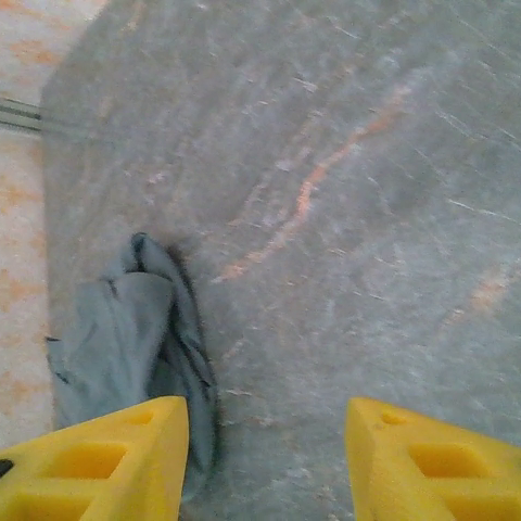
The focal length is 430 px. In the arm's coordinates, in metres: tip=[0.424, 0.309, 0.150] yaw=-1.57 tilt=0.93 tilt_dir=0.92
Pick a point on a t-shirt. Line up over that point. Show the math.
T-shirt: at (126, 347)
Going straight down, the gripper lands at: (484, 349)
Error right in the picture ≈ -0.213 m
Error up in the picture ≈ -0.017 m
Picture right, in the arm's axes = (cos(yaw), sin(yaw)) = (cos(-1.57), sin(-1.57)) = (0.001, -1.000)
Picture up, in the arm's axes = (-sin(yaw), cos(yaw)) = (1.000, 0.001)
Move = error right × picture right + error up × picture up = -0.213 × (0.001, -1.000) + (-0.017) × (1.000, 0.001) = (-0.017, 0.213) m
New position = tip + move = (0.424, 0.309) + (-0.017, 0.213) = (0.407, 0.522) m
Distance to move = √((-0.017)² + 0.213²) = 0.214 m
Already lined up (within 0.02 m)? 0.214 ≥ 0.02, so no
